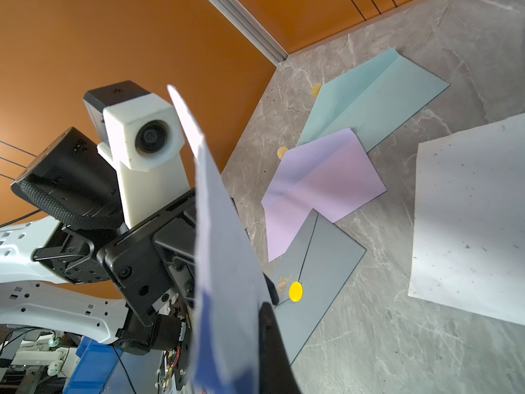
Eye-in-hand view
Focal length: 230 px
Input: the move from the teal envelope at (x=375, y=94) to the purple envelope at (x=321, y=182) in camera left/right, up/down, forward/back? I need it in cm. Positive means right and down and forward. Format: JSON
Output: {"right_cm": -8.6, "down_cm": 13.5, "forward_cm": 1.1}
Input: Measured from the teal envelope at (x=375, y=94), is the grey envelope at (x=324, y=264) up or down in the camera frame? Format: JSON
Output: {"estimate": "down"}
